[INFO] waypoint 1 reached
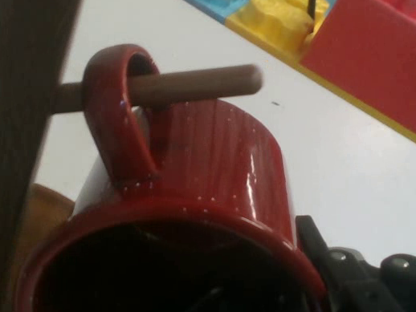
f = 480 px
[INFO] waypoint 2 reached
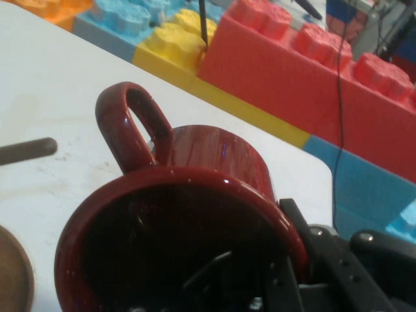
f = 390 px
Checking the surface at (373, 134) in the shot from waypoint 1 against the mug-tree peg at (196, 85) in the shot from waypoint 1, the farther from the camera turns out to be the surface at (373, 134) in the shot from waypoint 1.
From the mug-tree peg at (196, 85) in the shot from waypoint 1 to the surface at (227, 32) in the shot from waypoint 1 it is forty-five centimetres.
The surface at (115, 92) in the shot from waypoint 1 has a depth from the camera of thirteen centimetres.
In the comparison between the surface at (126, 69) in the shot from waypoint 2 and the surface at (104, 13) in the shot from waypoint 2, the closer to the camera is the surface at (126, 69) in the shot from waypoint 2.
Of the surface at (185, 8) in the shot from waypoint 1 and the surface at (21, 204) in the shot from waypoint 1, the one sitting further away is the surface at (185, 8) in the shot from waypoint 1.
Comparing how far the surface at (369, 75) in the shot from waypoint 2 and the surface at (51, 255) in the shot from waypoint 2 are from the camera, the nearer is the surface at (51, 255) in the shot from waypoint 2.
